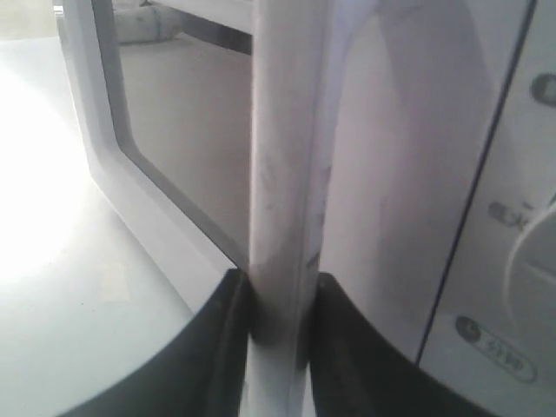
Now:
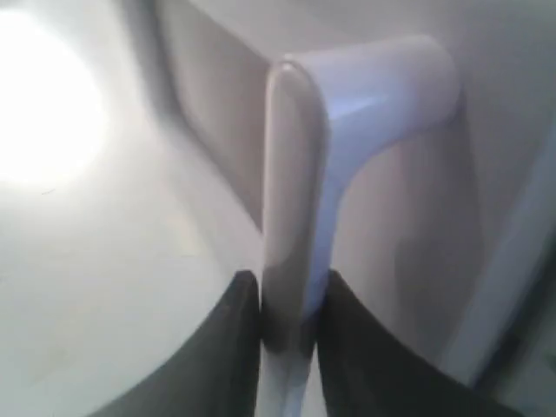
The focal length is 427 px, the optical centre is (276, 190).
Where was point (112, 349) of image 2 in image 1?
[47, 396]
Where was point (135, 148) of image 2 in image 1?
[76, 192]
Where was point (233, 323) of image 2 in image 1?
on the gripper
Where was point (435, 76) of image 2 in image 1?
out of view
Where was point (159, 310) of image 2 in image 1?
[102, 348]
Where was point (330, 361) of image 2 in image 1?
on the gripper
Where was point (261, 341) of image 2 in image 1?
on the gripper
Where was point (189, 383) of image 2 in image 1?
on the gripper
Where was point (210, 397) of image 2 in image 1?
on the gripper
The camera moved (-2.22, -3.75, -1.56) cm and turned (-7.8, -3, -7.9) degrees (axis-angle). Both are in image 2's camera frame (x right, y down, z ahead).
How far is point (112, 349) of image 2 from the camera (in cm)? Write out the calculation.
In image 1: (47, 396)
Lens distortion: small
Without the rotation = (47, 396) rotated by (7.8, 3, 7.9) degrees = (65, 295)
Parallax in y = 295 − 349 = -54 px
Pixels from centre = 295 − 190 = 105 px
Depth = (focal length × move down − pixels from centre × move ahead) ÷ parallax = (427 × (-3.75) − 105 × (-1.56)) ÷ (-54) = (-1601.25 − (-163.8)) ÷ (-54) = -1437.45 ÷ (-54) = 26.6 cm
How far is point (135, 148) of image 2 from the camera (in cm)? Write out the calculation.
In image 1: (76, 192)
Lens distortion: small
Without the rotation = (76, 192) rotated by (7.8, 3, 7.9) degrees = (106, 108)
Parallax in y = 108 − 148 = -40 px
Pixels from centre = 108 − 190 = -82 px
Depth = (focal length × move down − pixels from centre × move ahead) ÷ parallax = (427 × (-3.75) − (-82) × (-1.56)) ÷ (-40) = (-1601.25 − 127.92) ÷ (-40) = -1729.17 ÷ (-40) = 43.2 cm
